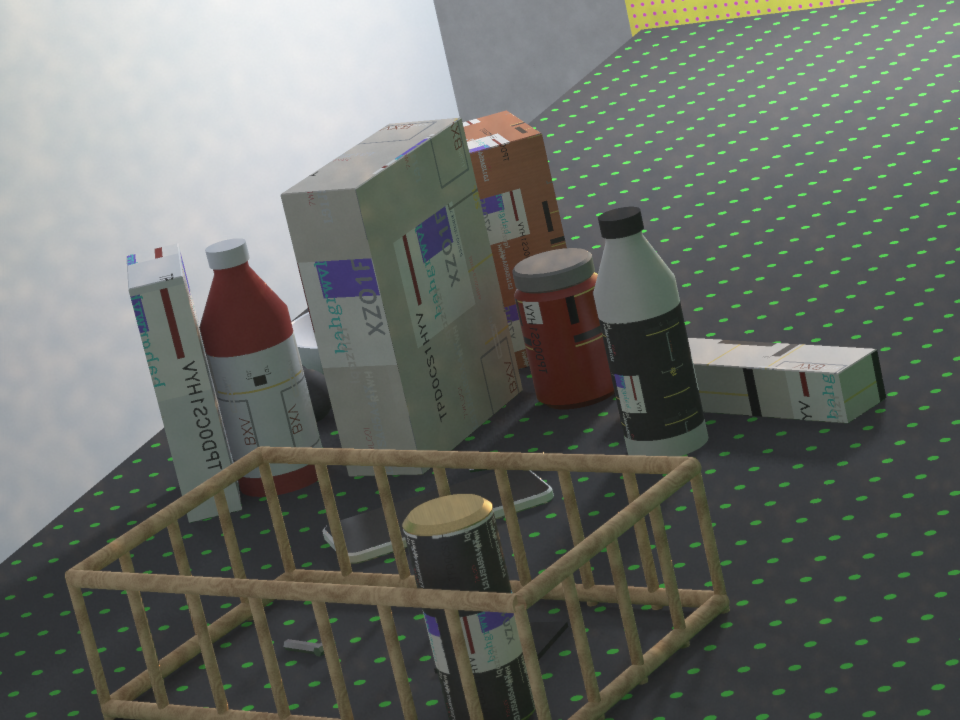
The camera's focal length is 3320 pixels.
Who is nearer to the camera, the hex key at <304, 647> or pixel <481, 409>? the hex key at <304, 647>
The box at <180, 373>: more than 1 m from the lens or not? yes
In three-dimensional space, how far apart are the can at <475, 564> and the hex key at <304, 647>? 0.25 m
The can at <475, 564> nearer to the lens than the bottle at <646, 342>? yes
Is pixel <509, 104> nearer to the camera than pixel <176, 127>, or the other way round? pixel <176, 127>
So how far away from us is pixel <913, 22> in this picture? 3.36 m
